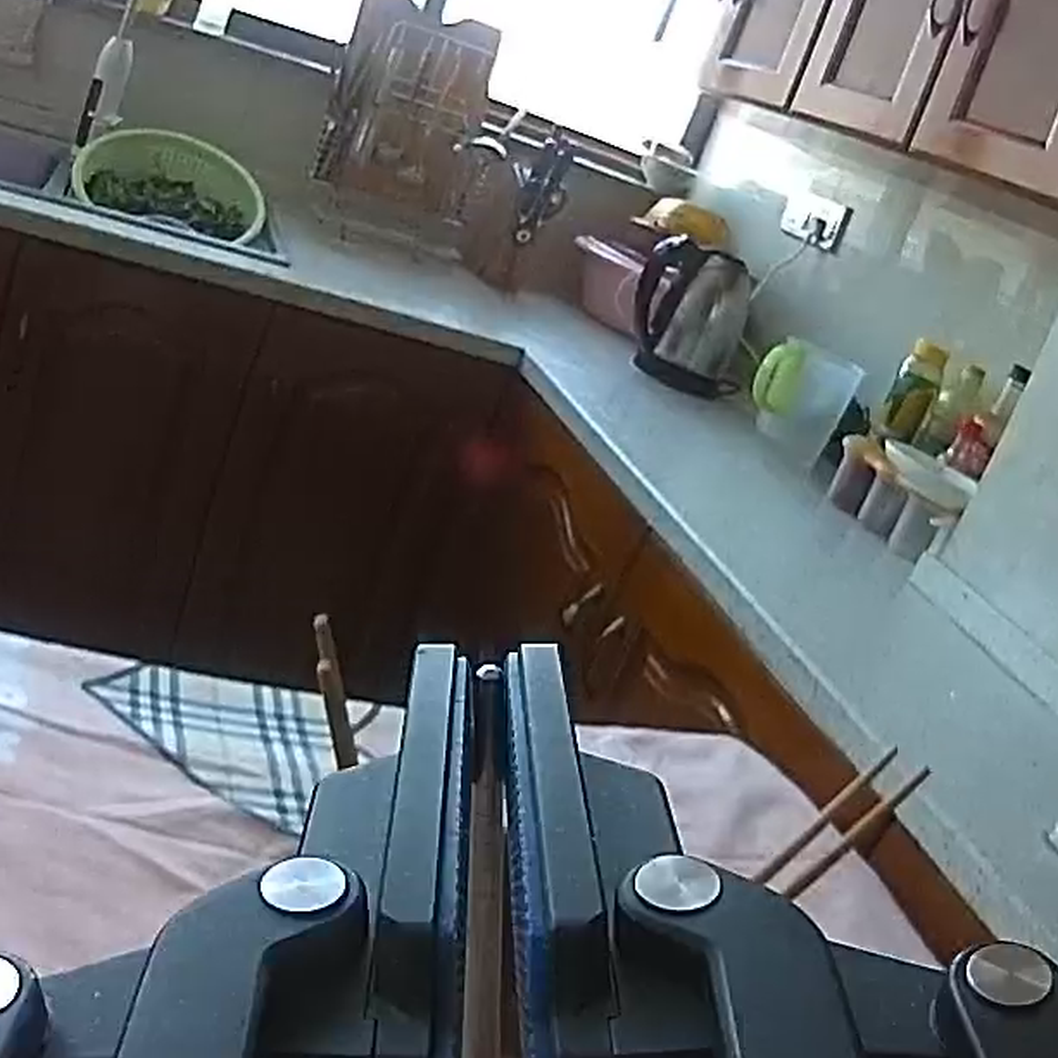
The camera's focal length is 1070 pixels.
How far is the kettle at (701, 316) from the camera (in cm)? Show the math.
Real size ~ 20.4 cm
Edges: (634, 304), (743, 324)
Apparent size = sqrt((743 - 634)**2 + (324 - 304)**2) = 111 px
Distance from the camera = focal length * real size / apparent size = 1070 * 20.4 / 111 = 196.6 cm
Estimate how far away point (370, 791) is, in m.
0.09
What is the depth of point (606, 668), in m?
1.31
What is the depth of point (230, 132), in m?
1.89
